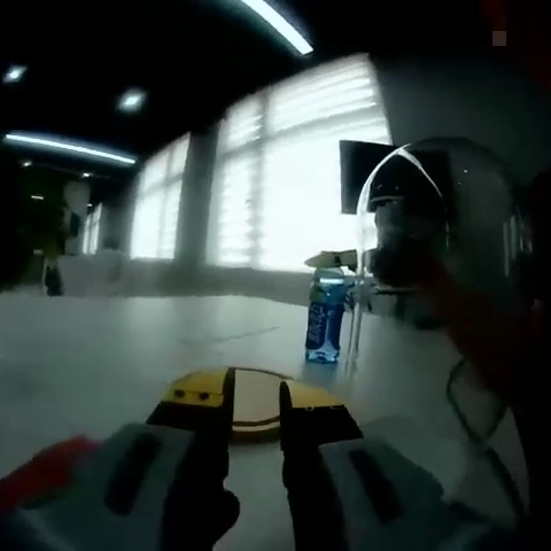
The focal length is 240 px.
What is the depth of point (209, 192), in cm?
260.9
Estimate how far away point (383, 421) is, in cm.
22.1
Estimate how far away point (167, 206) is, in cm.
324.0
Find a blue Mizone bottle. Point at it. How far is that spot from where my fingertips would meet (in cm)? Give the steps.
Where the fingertips would meet: pixel (253, 360), depth ≈ 12.4 cm
Blue Mizone bottle: pixel (327, 297), depth ≈ 44.4 cm
Forward = object depth - fingertip depth = 44.4 - 12.4 = 32.0 cm
Right of the fingertips ≈ 13.3 cm
Down from the fingertips ≈ 0.8 cm
Distance = √(forward² + right² + down²) = √(32.0² + 13.3² + 0.8²) = 34.7 cm
